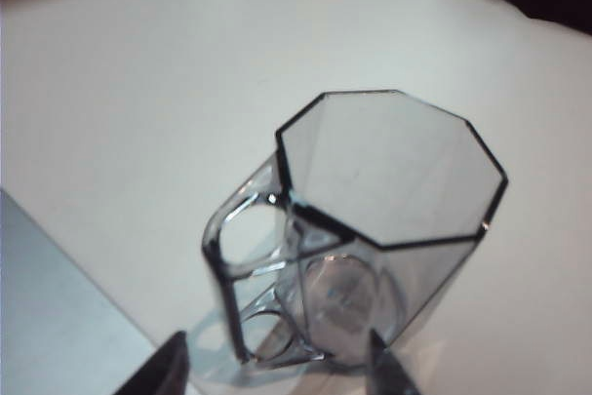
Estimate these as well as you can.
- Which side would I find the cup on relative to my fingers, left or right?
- Right
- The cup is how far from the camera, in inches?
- Around 5.3 inches
